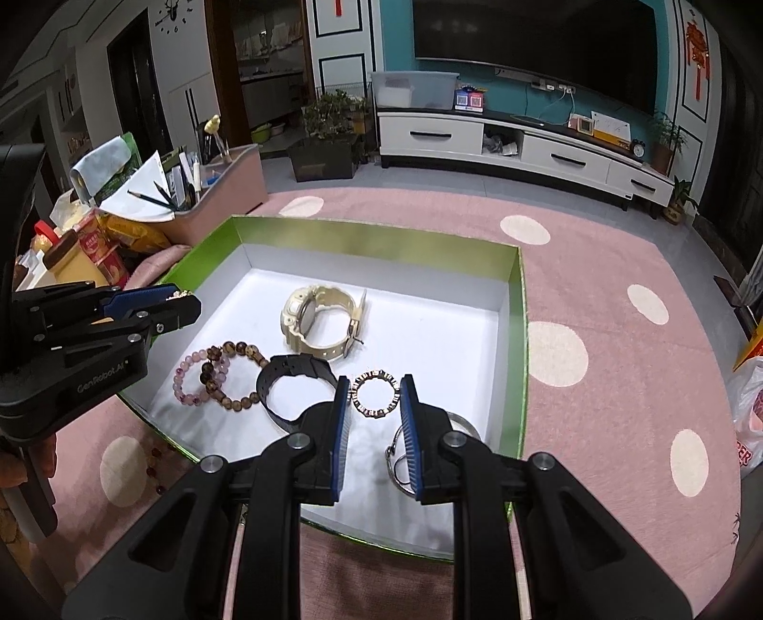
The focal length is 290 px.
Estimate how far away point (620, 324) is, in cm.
23.0
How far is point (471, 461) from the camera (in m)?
0.067
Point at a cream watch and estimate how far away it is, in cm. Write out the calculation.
Position in the image: (298, 315)
Opposite edges: (281, 319), (360, 325)
Size in the image = sqrt((360 - 281)**2 + (325 - 319)**2) = 79 px
Physical size ~ 6.1 cm
Depth = focal length * physical size / size in the image = 290 * 6.1 / 79 = 22.4 cm
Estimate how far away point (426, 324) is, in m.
0.248
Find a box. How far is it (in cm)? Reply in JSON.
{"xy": [443, 319], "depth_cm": 25.0}
